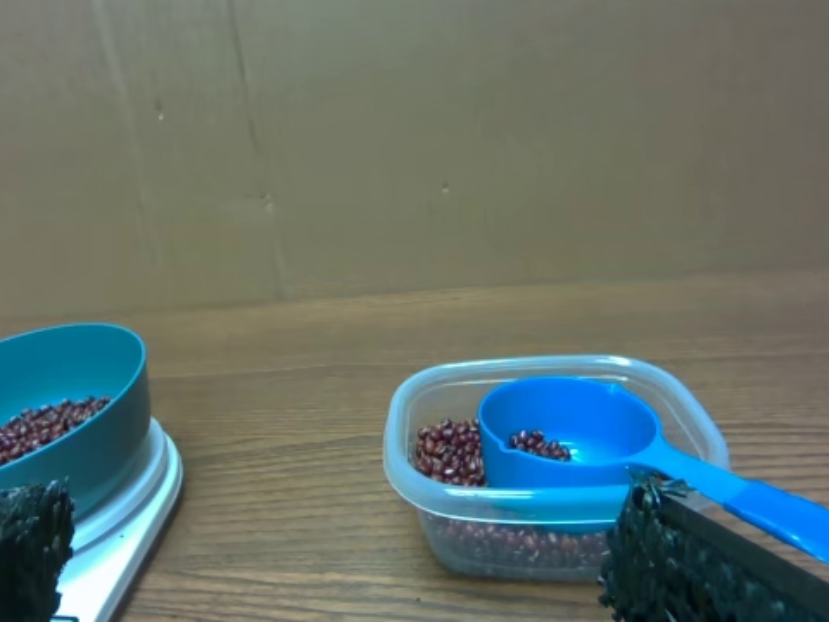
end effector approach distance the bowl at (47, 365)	27.3 centimetres.
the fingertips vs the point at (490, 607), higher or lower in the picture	Higher.
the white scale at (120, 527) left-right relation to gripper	Left.
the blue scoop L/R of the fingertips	Right.
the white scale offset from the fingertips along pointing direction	16.9 centimetres.
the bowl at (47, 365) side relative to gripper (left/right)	Left.
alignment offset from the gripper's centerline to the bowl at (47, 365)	21.7 centimetres left and 13.2 centimetres down.
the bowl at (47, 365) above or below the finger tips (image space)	Above.
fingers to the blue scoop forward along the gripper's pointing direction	19.5 centimetres.
